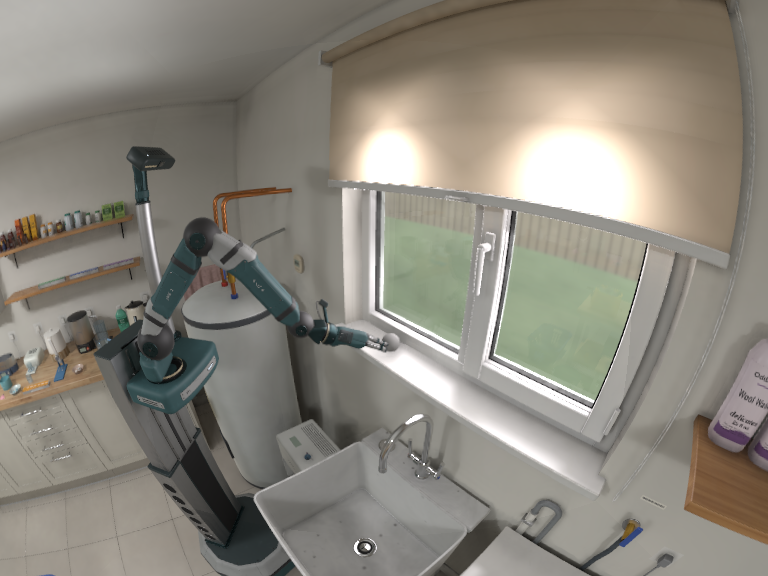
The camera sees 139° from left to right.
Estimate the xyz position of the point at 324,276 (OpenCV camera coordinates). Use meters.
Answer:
(-0.252, -0.049, 1.318)

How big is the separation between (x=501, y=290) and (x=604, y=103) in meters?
0.532

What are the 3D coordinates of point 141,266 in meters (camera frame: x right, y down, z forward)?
(-1.700, -0.151, 1.755)

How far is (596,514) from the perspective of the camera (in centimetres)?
55.1

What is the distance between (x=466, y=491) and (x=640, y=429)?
681 mm

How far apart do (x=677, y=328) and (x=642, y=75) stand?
0.451m

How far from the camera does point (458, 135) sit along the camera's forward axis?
652 millimetres

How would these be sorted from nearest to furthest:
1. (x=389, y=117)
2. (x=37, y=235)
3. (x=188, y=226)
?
(x=188, y=226) → (x=389, y=117) → (x=37, y=235)

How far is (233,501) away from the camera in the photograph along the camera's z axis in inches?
47.88

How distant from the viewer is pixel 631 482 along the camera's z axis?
0.477 metres

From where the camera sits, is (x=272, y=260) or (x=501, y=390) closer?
(x=501, y=390)

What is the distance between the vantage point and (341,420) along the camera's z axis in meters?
1.574

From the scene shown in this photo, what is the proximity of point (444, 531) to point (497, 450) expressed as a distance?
39.6cm

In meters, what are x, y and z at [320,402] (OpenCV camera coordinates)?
(-0.371, 0.670, 1.739)

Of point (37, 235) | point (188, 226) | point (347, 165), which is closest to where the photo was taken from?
point (188, 226)

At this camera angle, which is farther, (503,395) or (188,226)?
(503,395)

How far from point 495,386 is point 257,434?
127.7 centimetres

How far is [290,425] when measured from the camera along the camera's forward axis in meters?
1.619

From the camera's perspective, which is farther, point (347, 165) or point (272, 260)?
point (272, 260)

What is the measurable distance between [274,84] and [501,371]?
164.6 cm

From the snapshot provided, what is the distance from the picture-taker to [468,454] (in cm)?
89.1

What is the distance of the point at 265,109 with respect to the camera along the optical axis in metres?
1.461

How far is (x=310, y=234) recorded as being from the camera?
4.372ft
